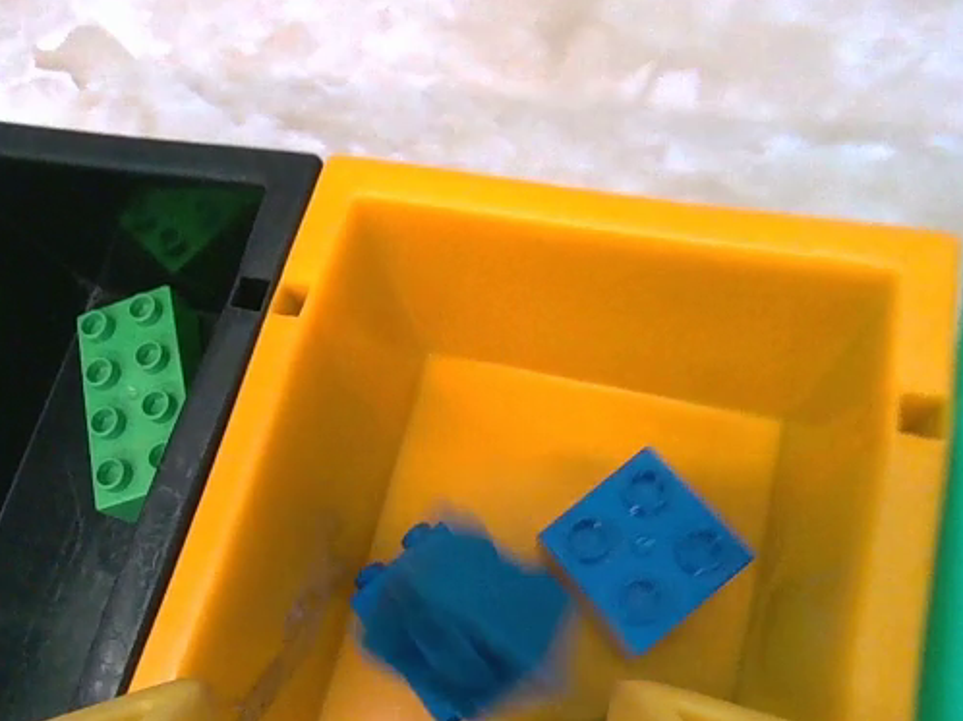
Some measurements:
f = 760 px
So that the arms' paths don't cross, which object should the left-hand arm in the image handle, the long green brick near (134,401) or the square blue brick near (644,549)?
Answer: the long green brick
When the square blue brick near (644,549) and the blurred blue brick near (461,619) are slid together sideways, which edge of the square blue brick near (644,549) makes contact, right or left?
Answer: left
In the camera image, is it false that the blurred blue brick near (461,619) isn't on the long green brick near (134,401)'s left?
Answer: no
With y measured downward from the top of the image, whose center has the lower y number, the square blue brick near (644,549) or the long green brick near (134,401)?
Answer: the long green brick
